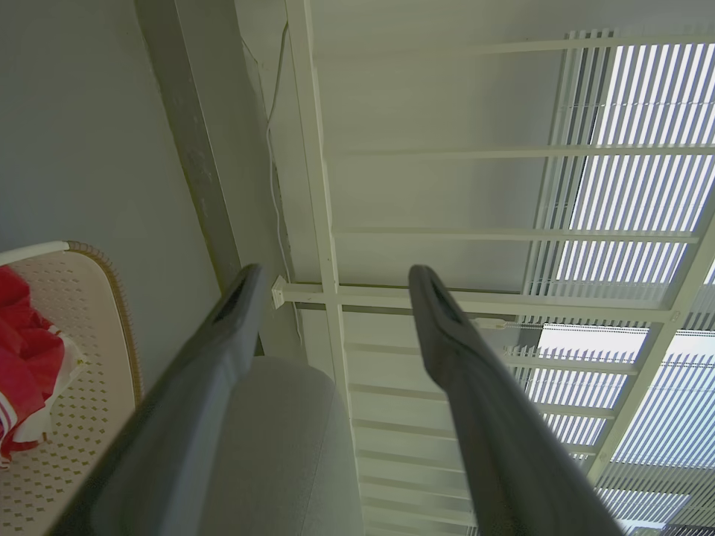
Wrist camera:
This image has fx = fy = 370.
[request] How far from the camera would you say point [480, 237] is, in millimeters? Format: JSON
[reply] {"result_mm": 841}
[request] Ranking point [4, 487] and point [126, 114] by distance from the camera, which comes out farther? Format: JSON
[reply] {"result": "point [126, 114]"}
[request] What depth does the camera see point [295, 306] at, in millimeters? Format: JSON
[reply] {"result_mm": 1198}
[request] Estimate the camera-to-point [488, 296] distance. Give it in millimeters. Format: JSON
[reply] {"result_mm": 963}
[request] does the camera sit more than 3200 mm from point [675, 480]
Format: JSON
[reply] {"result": false}
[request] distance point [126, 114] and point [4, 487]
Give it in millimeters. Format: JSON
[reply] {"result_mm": 529}
